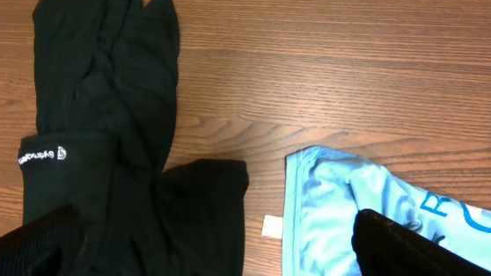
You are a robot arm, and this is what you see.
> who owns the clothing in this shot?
can't tell from a photo
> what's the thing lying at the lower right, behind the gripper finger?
light blue fabric item with lettering
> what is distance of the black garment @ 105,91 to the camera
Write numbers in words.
Fourteen inches
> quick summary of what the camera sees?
A black garment and a light blue fabric item with blue lettering lie on a wood-grain surface, with dark gripper fingers at the bottom corners.
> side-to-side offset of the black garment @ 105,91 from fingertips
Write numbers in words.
Left six inches
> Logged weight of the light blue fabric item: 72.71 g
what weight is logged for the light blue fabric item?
The light blue fabric item is logged at 72.71 g.
